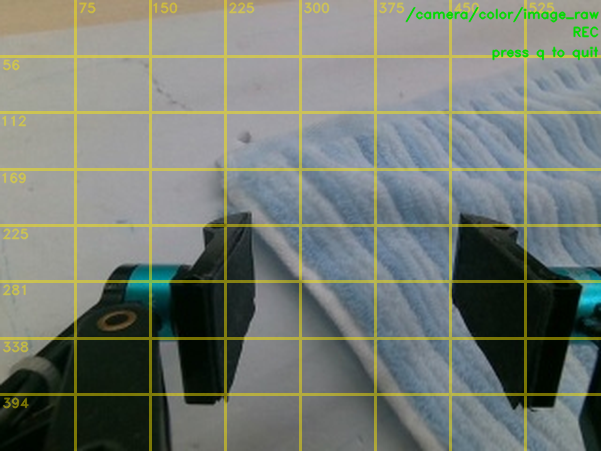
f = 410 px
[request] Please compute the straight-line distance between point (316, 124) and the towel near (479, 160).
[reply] Around 0.075 m.
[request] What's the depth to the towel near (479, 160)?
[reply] About 0.179 m from the camera.
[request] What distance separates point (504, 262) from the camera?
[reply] That's 0.080 m.
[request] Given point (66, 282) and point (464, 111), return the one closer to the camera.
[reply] Should be point (66, 282).
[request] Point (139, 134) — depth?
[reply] Around 0.163 m.
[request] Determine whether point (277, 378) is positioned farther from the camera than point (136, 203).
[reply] Nope.
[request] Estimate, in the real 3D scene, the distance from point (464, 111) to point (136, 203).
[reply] 0.155 m or so.
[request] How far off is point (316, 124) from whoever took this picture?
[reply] 0.179 m, roughly.
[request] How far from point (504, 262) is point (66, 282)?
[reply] approx 0.120 m
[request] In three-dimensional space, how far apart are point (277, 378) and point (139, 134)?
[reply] I get 0.108 m.
